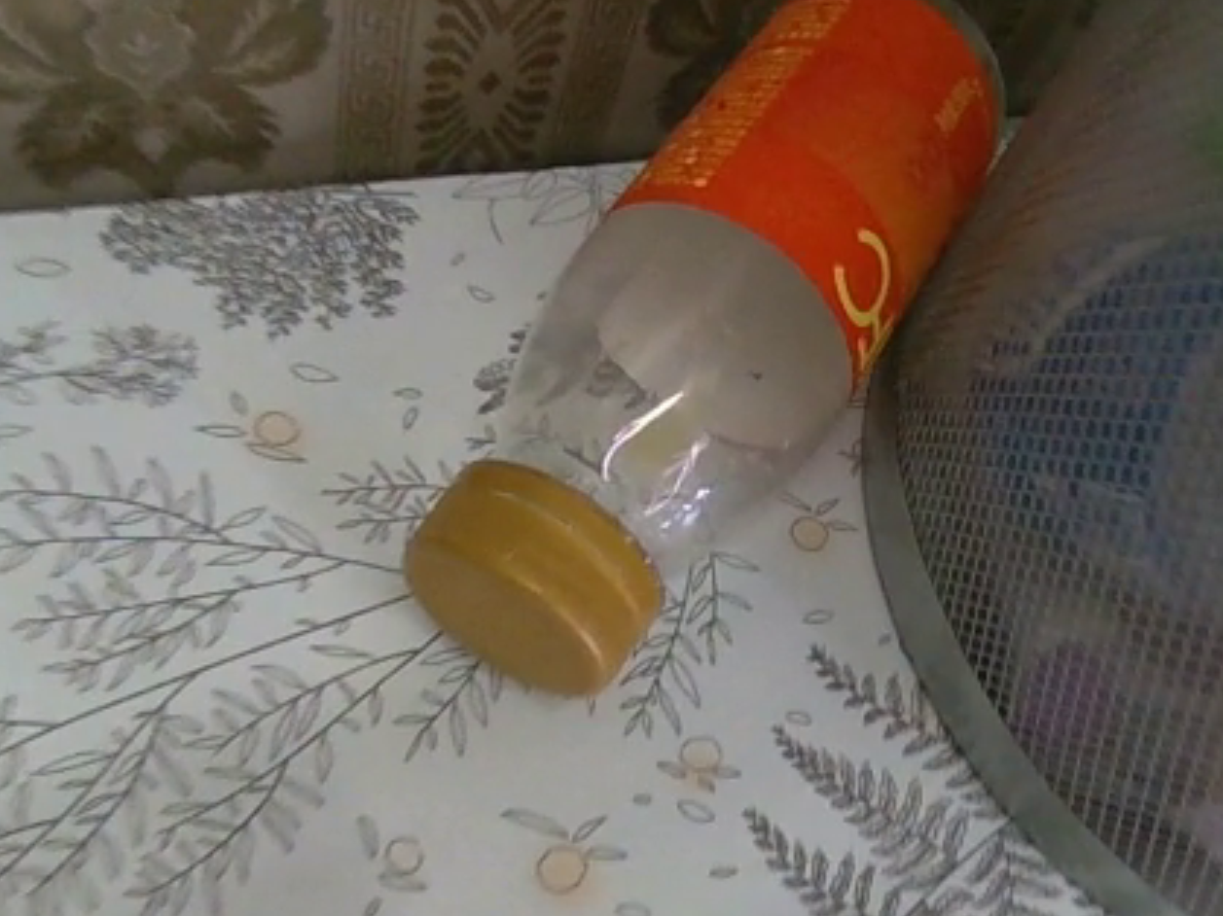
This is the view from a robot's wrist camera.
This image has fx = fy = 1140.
If I drag the orange-labelled plastic bottle at (780, 199) straight toward the gold cap at (535, 573), which way does it move in the image, right or left?
left
Sweeping your gaze down the frame from its upper edge, which would you notice first, the gold cap at (535, 573) or the orange-labelled plastic bottle at (780, 199)?
the orange-labelled plastic bottle
If the arm swaps the places of the gold cap at (535, 573) and the orange-labelled plastic bottle at (780, 199), which way does the orange-labelled plastic bottle at (780, 199) travel in the image, right or left?
left
